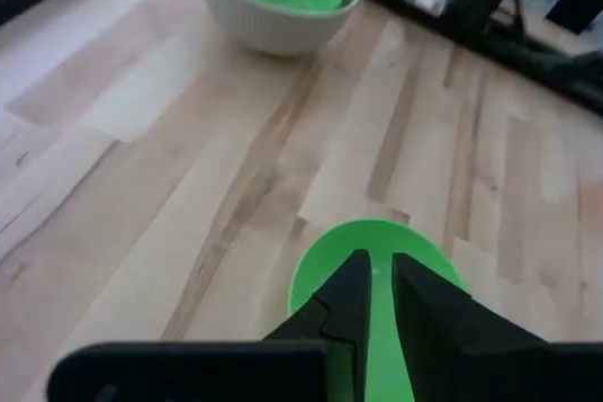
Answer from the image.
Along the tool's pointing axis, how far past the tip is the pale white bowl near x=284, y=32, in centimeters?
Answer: Around 23.5 centimeters forward.
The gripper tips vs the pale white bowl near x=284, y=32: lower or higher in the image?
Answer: In the image, the gripper tips appear lower than the pale white bowl near x=284, y=32.
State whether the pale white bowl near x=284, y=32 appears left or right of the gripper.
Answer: It's left for the pale white bowl near x=284, y=32.
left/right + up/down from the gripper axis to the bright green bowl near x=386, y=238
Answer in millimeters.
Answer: Shift 16 millimeters right and 56 millimeters down.
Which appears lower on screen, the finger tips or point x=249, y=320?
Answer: In the frame, point x=249, y=320 appears lower than the finger tips.
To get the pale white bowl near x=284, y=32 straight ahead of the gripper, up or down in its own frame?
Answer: You'd move up.
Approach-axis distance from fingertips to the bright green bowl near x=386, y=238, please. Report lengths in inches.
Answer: 5.4 inches ahead.
